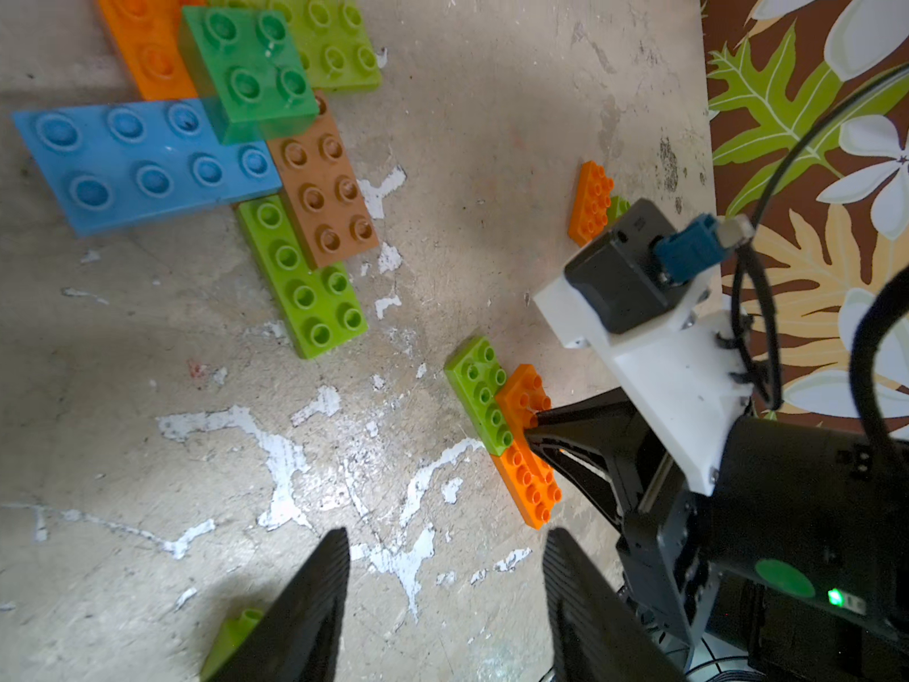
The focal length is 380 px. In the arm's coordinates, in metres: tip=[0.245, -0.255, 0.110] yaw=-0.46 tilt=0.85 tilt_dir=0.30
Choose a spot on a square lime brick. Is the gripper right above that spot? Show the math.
Square lime brick: at (325, 320)
Going straight down, the gripper lands at: (309, 469)
Offset right in the picture ≈ 0.000 m
Offset up in the picture ≈ 0.061 m
Picture right, in the arm's axes = (cos(yaw), sin(yaw)) = (cos(-0.46), sin(-0.46)) = (0.896, -0.444)
Picture up, in the arm's axes = (-sin(yaw), cos(yaw)) = (0.444, 0.896)
Move = offset right × picture right + offset up × picture up = 0.000 × (0.896, -0.444) + 0.061 × (0.444, 0.896) = (0.027, 0.055) m
Goal = tip + move = (0.245, -0.255) + (0.027, 0.055) = (0.272, -0.200) m
Length of the move = √(0.027² + 0.055²) = 0.061 m
Lined up (within 0.02 m)? 0.061 ≥ 0.02, so no
